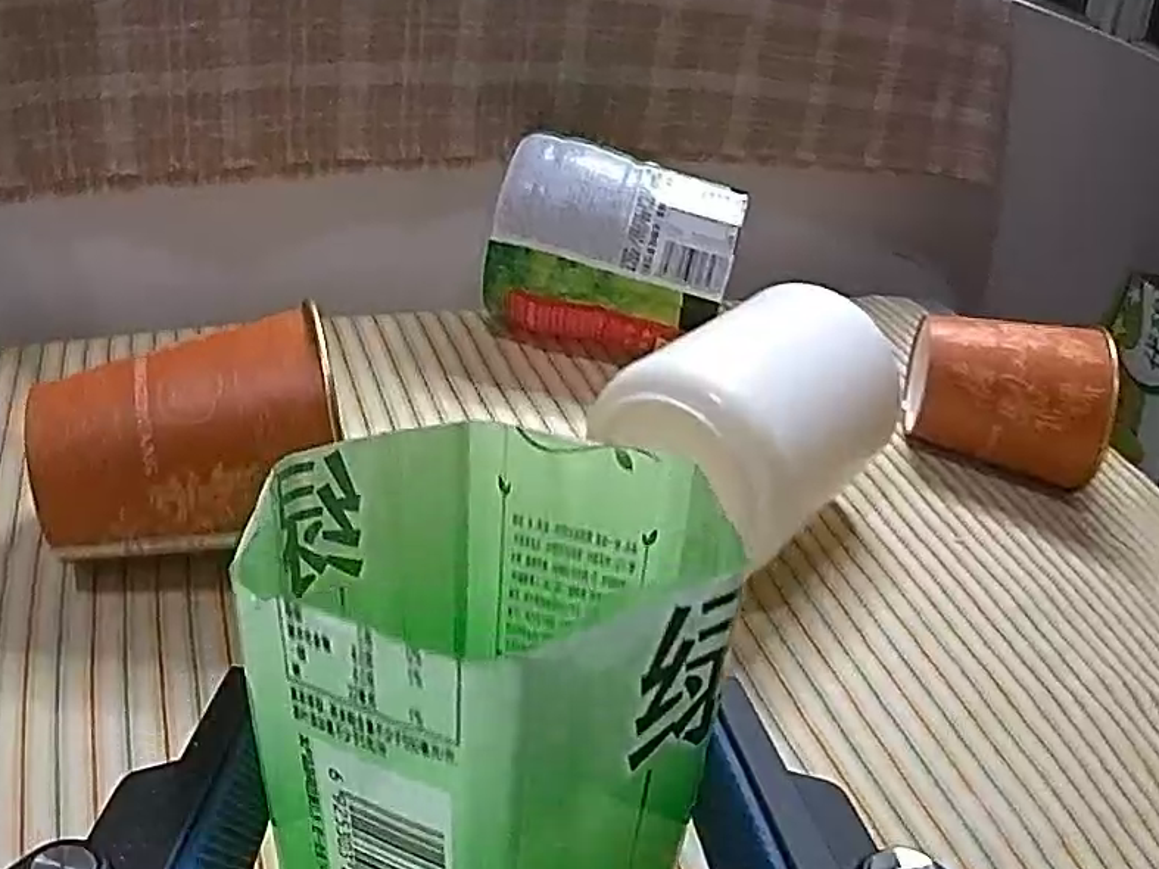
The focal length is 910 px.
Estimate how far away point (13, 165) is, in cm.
31.9
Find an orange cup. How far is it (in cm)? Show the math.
Position in the image: (149, 454)
Edges: (157, 347), (217, 546)
Apparent span = √((217 - 157)² + (546 - 347)²) = 208 px
True span ≈ 5.6 cm
Distance = focal length · true span / apparent span = 910 · 5.6 / 208 = 24.5 cm
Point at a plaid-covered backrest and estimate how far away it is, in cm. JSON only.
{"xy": [190, 15], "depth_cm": 30.8}
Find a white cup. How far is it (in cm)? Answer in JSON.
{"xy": [779, 393], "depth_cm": 24.8}
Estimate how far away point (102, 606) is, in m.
0.244
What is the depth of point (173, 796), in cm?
9.0
